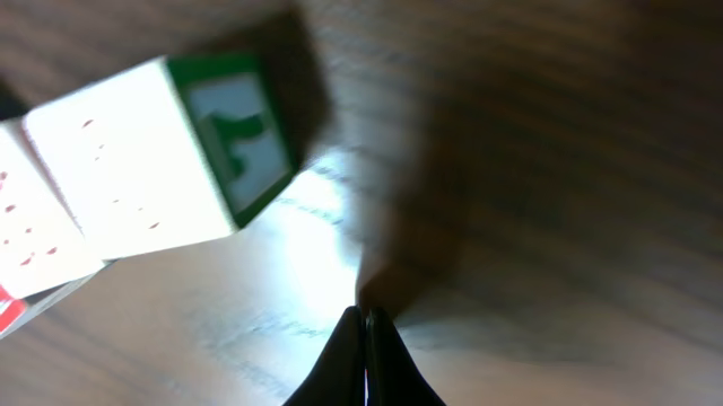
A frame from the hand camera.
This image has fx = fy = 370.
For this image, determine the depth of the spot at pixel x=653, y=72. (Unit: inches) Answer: About 2.5 inches.
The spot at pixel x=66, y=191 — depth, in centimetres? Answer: About 6.3 centimetres.
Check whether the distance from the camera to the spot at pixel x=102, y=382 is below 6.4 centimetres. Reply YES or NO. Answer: NO.
